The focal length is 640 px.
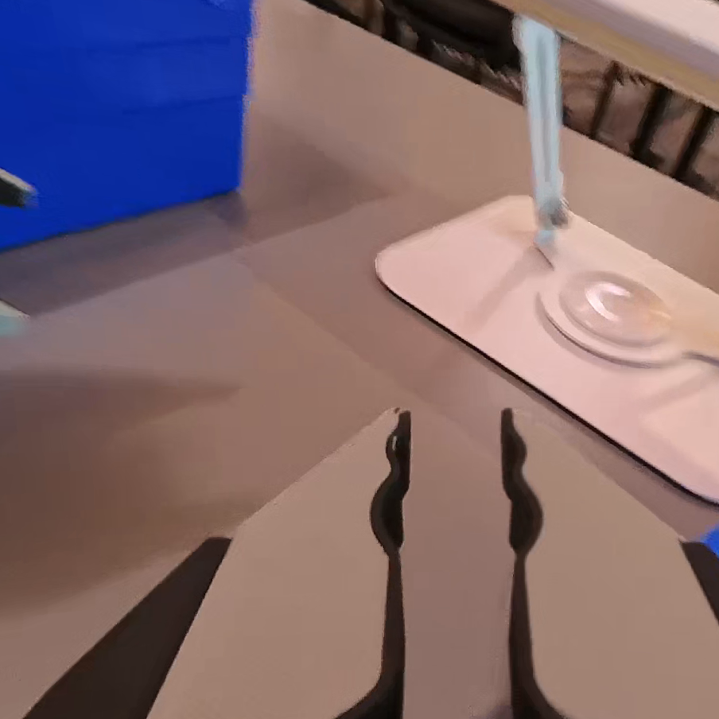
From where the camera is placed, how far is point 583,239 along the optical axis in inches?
15.83

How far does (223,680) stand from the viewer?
0.07m

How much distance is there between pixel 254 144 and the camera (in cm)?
45.0

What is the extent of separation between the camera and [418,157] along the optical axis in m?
0.47

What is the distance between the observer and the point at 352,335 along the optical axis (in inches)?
12.24

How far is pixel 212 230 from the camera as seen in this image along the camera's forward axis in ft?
1.20

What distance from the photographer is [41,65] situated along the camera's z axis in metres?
0.30

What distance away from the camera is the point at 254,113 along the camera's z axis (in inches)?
19.12

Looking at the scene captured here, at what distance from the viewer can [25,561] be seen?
0.675 feet
